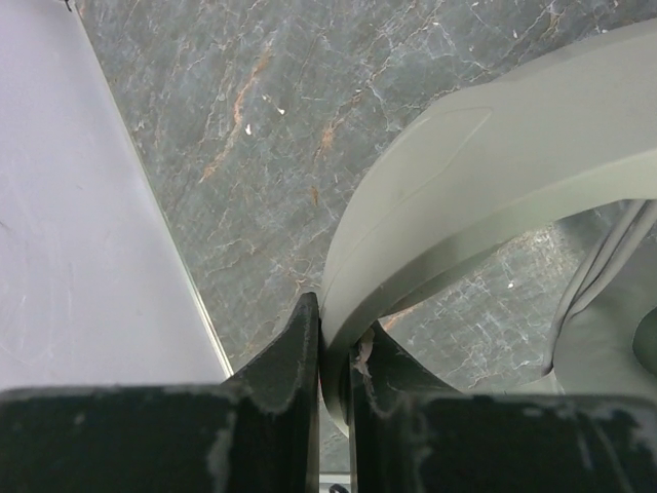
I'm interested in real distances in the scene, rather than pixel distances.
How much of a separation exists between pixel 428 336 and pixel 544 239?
132 millimetres

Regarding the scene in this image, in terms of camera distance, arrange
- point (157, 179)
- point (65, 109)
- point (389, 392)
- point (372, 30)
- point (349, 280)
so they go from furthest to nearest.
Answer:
point (65, 109) → point (157, 179) → point (372, 30) → point (349, 280) → point (389, 392)

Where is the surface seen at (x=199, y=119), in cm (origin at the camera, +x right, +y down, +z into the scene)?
(-14.0, -13.8, 48.7)

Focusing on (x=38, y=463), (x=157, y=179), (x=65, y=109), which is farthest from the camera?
(x=65, y=109)

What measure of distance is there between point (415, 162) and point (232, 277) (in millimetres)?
451

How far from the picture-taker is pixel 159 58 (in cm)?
50.0

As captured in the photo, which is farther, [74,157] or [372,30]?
[74,157]

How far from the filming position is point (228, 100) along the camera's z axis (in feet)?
1.50

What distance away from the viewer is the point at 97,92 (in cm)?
61.6

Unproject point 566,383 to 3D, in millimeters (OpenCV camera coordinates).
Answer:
(102, 59, 186)

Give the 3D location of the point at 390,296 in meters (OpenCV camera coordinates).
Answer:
(0.012, 0.010, 0.087)

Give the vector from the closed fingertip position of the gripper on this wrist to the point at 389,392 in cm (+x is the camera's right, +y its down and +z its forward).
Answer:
(0.8, 0.5, -7.6)

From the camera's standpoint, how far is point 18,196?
52.1 centimetres

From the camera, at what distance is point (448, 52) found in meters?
0.32

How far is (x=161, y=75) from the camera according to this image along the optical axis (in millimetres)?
504

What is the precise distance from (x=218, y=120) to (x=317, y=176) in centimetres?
13.7

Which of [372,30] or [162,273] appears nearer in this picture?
[372,30]

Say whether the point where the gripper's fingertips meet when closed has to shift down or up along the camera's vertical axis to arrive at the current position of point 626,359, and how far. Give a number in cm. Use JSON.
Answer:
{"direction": "down", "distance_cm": 2.7}

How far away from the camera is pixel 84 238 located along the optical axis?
562mm

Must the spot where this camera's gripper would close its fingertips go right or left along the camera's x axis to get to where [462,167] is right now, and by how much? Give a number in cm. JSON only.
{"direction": "right", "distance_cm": 2.2}

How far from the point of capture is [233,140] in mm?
466

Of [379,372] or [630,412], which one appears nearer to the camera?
[630,412]

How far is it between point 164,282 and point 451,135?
59.5cm

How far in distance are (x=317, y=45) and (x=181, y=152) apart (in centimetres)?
22.0

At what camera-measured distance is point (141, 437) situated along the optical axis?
0.03 m

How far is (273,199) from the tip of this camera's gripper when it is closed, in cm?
31.8

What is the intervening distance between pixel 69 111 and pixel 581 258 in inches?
24.60
